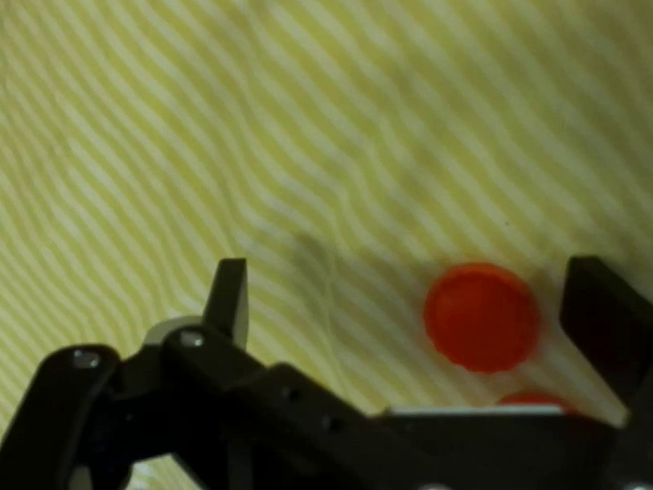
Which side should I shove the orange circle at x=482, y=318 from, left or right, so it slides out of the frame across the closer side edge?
Left.
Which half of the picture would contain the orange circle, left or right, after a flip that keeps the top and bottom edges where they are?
Left.
